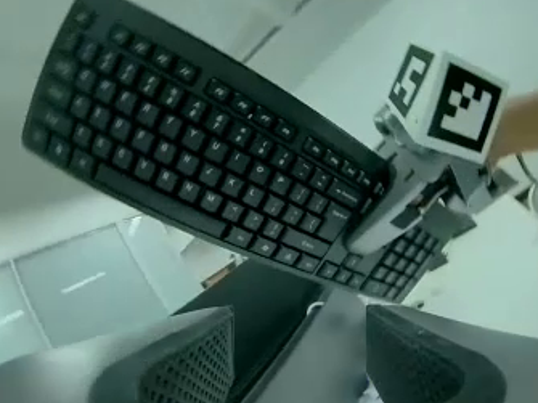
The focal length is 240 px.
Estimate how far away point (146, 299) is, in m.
2.241
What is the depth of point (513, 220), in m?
0.713
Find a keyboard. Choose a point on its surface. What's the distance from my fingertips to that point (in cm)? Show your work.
Where the fingertips would meet: pixel (317, 304), depth ≈ 11.0 cm
Keyboard: pixel (150, 116), depth ≈ 14.5 cm
Forward = object depth − fingertip depth = 14.5 − 11.0 = 3.5 cm
Right of the fingertips ≈ -11.0 cm
Down from the fingertips ≈ -10.5 cm
Straight-line distance = √(forward² + right² + down²) = √(3.5² + (-11.0)² + (-10.5)²) = 15.6 cm
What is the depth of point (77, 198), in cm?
222.1
